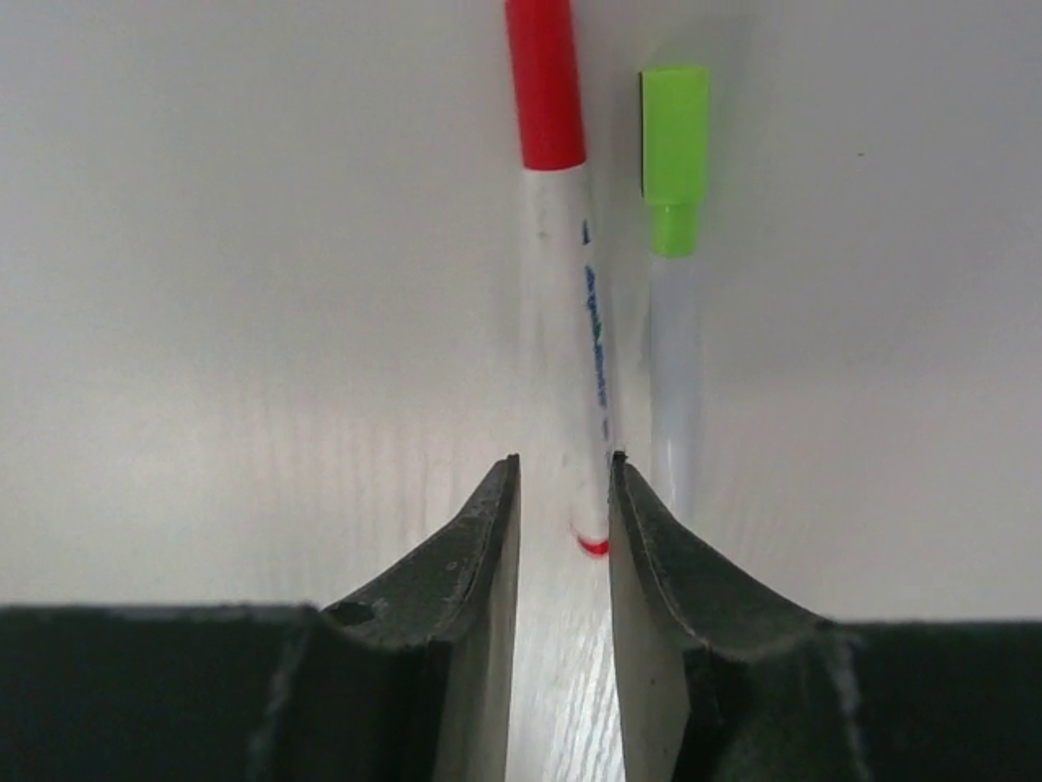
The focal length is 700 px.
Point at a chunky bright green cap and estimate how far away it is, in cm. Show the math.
Location: (671, 85)
Edges: (674, 67), (674, 256)
Size in pixels = 256 − 67 = 189 px
True size ≈ 3.6 cm
Depth = focal length × true size ÷ size in pixels = 700 × 3.6 ÷ 189 = 13.3 cm
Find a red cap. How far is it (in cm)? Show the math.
Location: (551, 109)
Edges: (515, 87), (577, 80)
Size in pixels = √((577 − 515)² + (87 − 80)²) = 62 px
True size ≈ 1.2 cm
Depth = focal length × true size ÷ size in pixels = 700 × 1.2 ÷ 62 = 13.5 cm
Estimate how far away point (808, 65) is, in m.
0.135
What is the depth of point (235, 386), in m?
0.167
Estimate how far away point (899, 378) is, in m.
0.163
